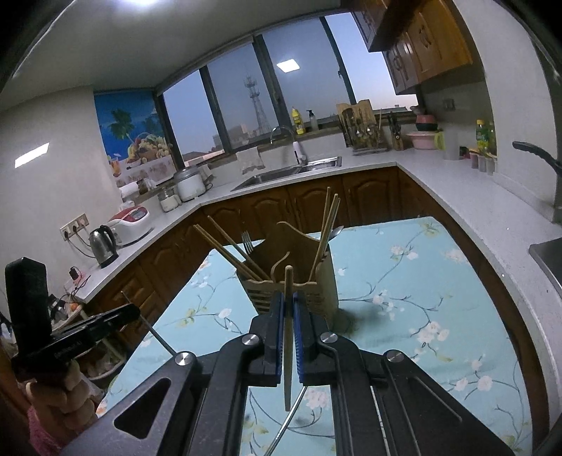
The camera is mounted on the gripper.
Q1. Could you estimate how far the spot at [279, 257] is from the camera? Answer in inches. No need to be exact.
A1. About 15 in from the camera.

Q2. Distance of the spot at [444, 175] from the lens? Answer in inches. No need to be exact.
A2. Depth: 28 in.

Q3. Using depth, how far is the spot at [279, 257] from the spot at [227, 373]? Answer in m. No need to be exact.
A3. My estimate is 0.32 m.

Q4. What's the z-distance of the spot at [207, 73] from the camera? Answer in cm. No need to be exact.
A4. The spot at [207, 73] sits about 167 cm away.

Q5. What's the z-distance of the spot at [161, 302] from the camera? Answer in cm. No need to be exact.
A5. The camera is 114 cm from the spot at [161, 302].

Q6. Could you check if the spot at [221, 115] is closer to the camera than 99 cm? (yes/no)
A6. no

